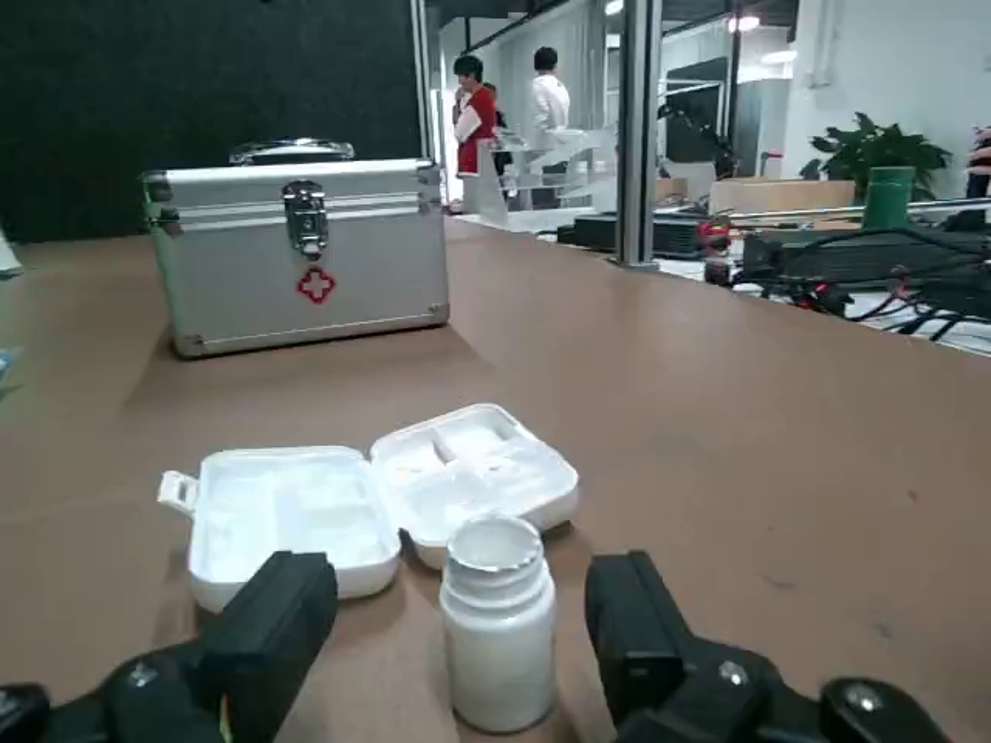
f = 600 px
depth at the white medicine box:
270mm.
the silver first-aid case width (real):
153mm.
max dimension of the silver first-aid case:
240mm.
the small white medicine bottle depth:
157mm.
